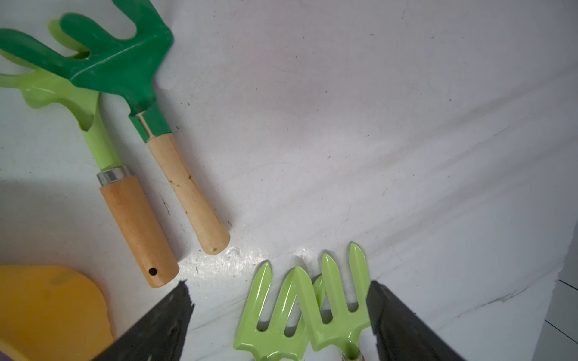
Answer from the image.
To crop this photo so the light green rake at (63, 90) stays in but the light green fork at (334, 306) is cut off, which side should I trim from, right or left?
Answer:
right
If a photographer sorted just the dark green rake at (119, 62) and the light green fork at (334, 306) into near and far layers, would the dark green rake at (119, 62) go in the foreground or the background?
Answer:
the foreground
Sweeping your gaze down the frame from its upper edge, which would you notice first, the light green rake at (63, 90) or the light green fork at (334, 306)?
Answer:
the light green rake
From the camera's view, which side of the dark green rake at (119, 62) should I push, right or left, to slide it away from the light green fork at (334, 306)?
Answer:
right
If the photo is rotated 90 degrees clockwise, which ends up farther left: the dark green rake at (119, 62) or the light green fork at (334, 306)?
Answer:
the light green fork
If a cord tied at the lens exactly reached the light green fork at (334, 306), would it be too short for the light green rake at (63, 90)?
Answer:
no
